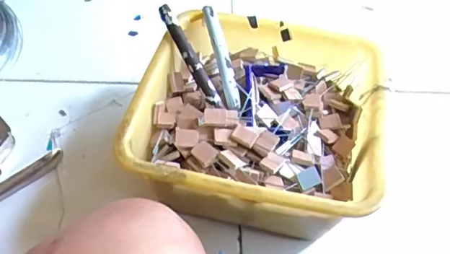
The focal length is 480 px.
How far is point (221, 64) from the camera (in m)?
0.579
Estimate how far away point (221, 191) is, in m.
0.512
